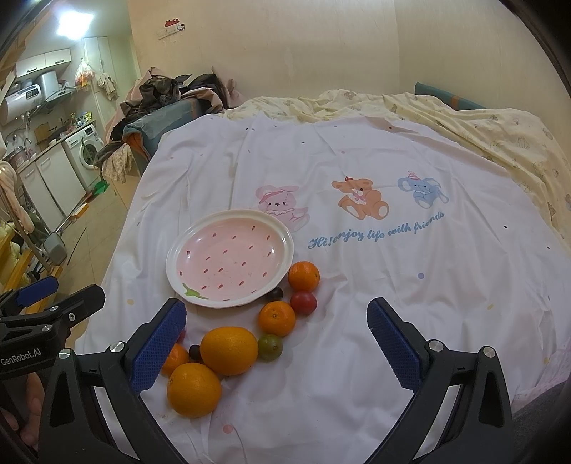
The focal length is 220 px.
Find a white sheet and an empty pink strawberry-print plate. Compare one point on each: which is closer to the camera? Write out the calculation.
White sheet: at (393, 271), depth ≈ 28.6 cm
Empty pink strawberry-print plate: at (171, 257), depth ≈ 32.2 cm
Comparison: 28.6 < 32.2
Closer to the camera: white sheet
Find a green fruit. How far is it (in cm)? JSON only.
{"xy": [270, 347], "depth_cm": 21.8}
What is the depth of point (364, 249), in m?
0.319
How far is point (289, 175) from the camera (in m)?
0.495
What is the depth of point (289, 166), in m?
0.525
